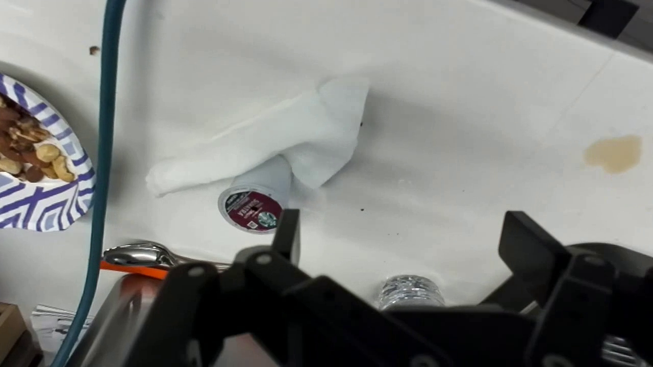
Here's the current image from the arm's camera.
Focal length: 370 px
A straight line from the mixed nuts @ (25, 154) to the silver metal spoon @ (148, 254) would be 12.7 centimetres long.
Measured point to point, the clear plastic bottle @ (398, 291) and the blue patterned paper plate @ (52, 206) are 30.5 centimetres apart.
